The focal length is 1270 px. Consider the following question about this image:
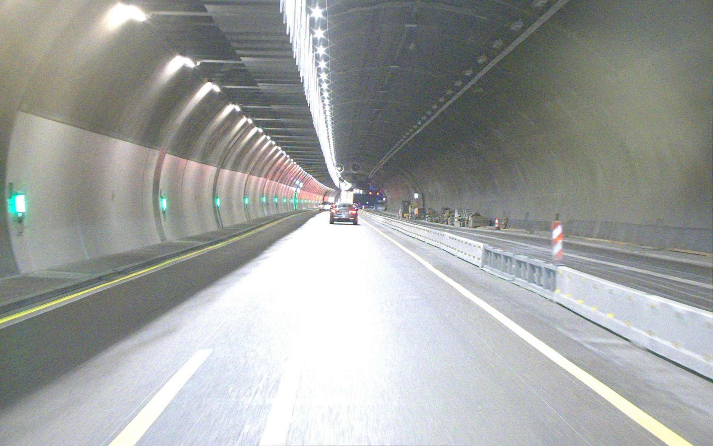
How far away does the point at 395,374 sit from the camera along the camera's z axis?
435 inches

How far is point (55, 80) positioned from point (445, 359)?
14040 mm

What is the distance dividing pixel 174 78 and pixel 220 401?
2621 centimetres

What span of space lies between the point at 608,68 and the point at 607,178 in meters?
12.0

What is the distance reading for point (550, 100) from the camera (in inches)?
2117

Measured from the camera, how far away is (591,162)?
180 feet

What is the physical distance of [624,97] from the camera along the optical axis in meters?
42.4

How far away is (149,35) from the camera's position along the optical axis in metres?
28.2

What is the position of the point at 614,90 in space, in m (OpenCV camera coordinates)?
(8.78, -4.30, 42.84)

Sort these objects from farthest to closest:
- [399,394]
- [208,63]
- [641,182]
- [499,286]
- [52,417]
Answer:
[641,182] > [208,63] > [499,286] > [399,394] > [52,417]

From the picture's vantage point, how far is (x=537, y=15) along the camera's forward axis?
40308 mm

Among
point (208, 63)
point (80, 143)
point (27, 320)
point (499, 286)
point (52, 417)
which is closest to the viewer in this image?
point (52, 417)

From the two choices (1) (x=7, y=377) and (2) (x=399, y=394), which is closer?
(2) (x=399, y=394)

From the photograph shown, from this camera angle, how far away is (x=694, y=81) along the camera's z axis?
1366 inches

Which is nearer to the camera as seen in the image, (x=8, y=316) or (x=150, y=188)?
(x=8, y=316)

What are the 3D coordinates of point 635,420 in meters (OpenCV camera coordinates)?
(1.97, 1.40, 8.92)

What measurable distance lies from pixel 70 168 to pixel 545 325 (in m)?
15.0

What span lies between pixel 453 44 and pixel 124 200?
21.8m

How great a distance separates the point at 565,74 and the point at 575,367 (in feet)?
119

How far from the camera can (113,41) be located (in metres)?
26.0

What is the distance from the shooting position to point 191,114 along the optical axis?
137 feet

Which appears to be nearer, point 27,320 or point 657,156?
point 27,320

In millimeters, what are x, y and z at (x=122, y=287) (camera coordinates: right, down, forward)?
(-3857, 1144, 21163)
